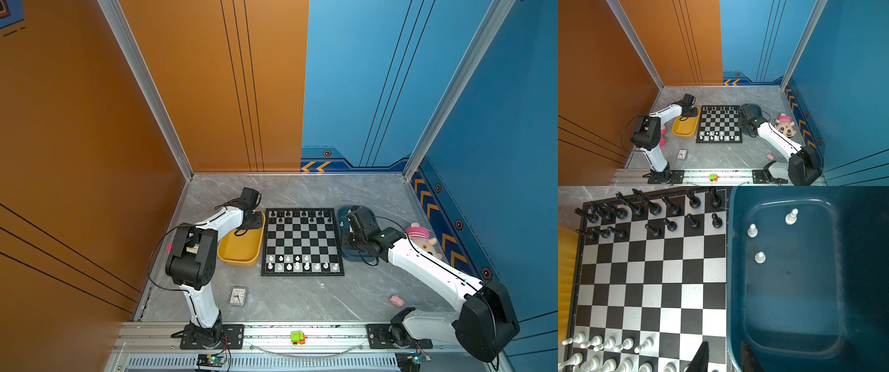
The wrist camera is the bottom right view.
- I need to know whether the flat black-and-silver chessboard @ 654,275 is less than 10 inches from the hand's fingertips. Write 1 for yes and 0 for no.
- 1
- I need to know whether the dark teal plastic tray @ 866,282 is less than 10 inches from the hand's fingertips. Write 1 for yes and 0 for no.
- 1
